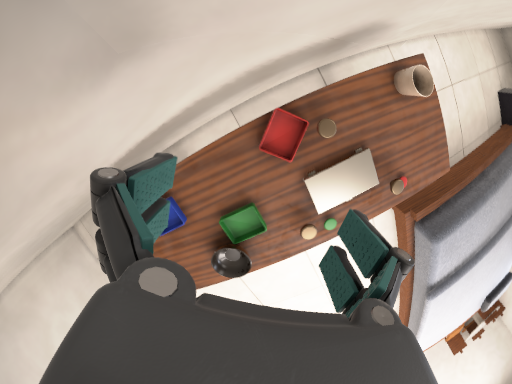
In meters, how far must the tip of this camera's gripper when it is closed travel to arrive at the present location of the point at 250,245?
0.44

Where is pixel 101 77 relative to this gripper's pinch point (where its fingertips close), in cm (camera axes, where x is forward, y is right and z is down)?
(0.6, -14.8, -12.6)

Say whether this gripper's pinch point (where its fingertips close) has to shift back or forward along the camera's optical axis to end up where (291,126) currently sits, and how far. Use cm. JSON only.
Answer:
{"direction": "forward", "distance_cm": 30.2}

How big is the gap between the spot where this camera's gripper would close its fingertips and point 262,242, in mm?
435

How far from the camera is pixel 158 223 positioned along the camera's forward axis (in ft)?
0.36

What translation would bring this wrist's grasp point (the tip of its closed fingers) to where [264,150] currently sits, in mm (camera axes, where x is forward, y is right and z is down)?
(301, 18, -105)

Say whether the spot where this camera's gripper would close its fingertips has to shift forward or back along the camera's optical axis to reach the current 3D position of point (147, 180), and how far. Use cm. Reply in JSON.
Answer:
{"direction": "back", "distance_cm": 4.6}

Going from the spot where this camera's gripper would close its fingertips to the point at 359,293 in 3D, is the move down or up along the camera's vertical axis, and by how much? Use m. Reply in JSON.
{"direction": "down", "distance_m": 0.039}

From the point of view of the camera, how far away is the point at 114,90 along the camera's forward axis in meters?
0.17

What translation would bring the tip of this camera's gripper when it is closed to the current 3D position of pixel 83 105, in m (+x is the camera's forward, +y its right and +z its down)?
(0.024, -0.187, -0.111)

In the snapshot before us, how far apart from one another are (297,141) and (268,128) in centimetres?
7.0

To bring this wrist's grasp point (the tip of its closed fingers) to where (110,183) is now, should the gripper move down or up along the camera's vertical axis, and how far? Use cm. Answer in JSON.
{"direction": "up", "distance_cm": 2.0}

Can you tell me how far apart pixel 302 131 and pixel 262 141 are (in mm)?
92

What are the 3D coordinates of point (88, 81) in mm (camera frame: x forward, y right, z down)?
(123, -154, -102)

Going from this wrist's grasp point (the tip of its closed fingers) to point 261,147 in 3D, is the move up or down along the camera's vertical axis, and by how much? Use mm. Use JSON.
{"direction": "up", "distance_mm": 116}

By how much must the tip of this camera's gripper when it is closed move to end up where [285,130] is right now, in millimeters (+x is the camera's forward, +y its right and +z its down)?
(306, 65, -153)

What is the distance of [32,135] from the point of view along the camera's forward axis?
110 millimetres

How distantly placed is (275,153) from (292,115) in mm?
94

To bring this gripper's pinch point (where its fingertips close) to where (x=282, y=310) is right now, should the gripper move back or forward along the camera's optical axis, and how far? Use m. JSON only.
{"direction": "back", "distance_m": 0.086}

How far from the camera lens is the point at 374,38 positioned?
59.1 centimetres
